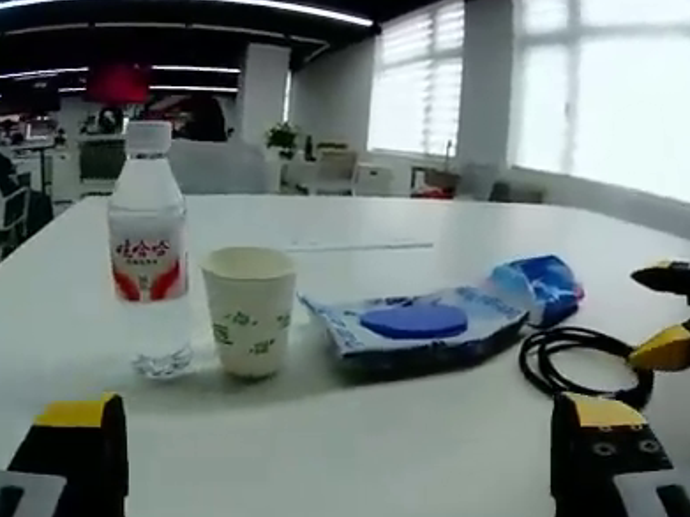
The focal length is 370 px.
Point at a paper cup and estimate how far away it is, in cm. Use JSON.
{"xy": [251, 281], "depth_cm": 22.6}
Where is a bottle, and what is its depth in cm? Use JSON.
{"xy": [149, 203], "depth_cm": 20.6}
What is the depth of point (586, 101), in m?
2.141
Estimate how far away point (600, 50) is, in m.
1.962
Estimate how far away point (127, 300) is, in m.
0.208
